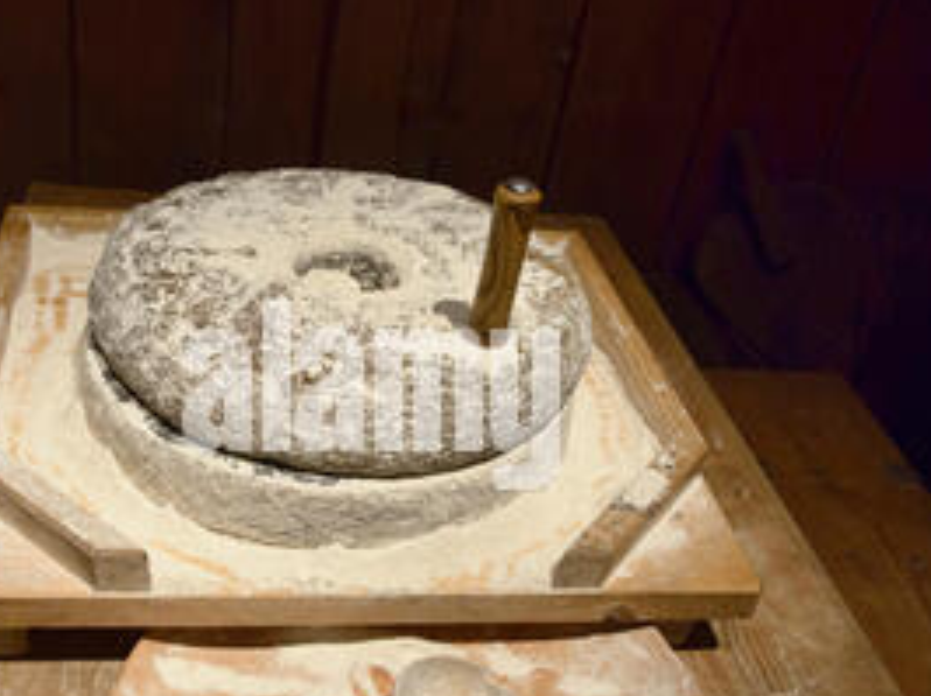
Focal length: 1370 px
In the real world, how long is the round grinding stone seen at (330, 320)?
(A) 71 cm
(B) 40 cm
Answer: B
